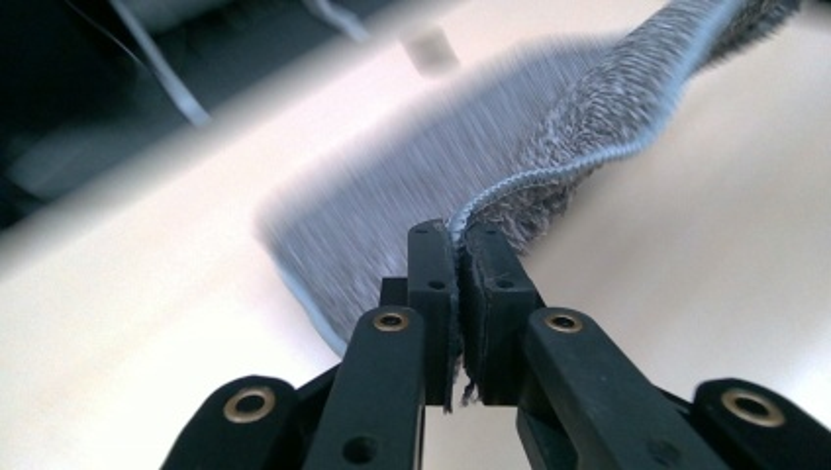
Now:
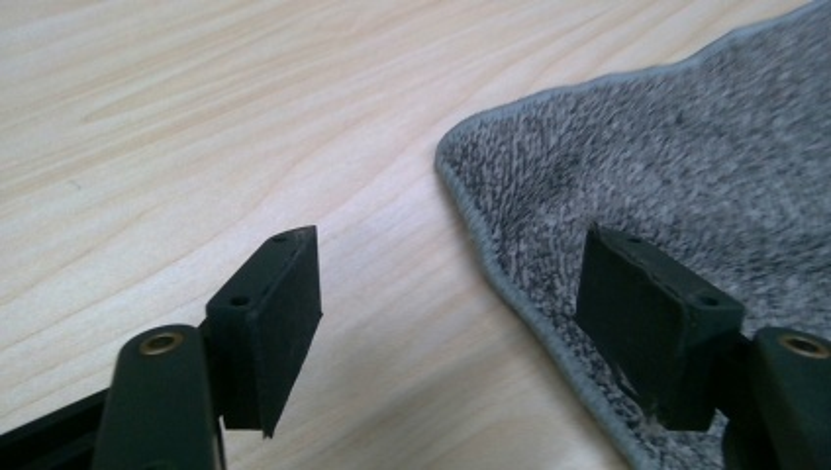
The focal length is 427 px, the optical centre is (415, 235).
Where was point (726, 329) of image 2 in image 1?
on the gripper
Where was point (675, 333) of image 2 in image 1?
on the gripper
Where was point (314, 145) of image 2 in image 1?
[293, 292]
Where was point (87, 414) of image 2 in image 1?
on the gripper
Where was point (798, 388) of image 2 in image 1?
on the gripper
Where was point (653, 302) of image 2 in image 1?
on the gripper
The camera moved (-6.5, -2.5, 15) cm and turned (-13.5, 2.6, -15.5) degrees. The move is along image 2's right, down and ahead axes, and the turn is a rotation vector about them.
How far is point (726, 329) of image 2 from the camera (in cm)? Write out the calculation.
In image 1: it moves with the camera, so can't triangulate
Depth by eye ≈ 6.7 cm
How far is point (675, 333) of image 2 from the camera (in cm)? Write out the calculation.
In image 1: it moves with the camera, so can't triangulate
Depth by eye ≈ 7.0 cm
